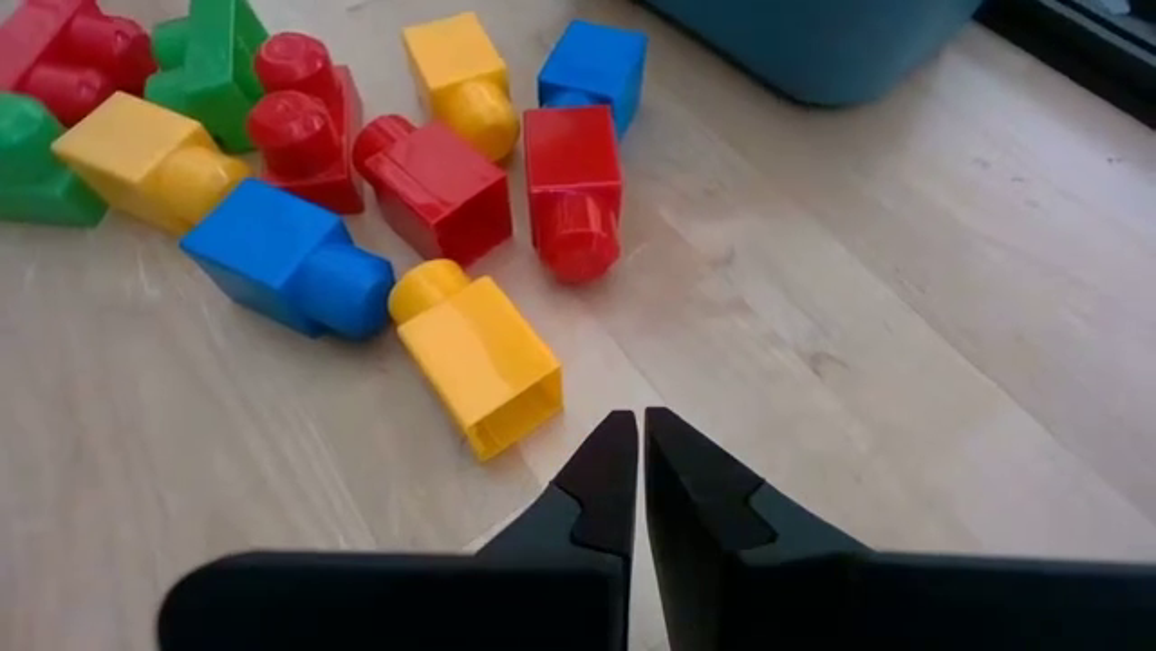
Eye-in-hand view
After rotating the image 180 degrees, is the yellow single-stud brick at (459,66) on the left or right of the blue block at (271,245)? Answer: left
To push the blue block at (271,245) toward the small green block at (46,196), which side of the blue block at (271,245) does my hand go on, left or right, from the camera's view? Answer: right
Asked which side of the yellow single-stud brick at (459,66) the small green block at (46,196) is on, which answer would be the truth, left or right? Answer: left
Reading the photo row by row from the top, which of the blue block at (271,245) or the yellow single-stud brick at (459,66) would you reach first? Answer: the yellow single-stud brick
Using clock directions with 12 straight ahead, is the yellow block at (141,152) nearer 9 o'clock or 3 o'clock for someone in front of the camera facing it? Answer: 3 o'clock
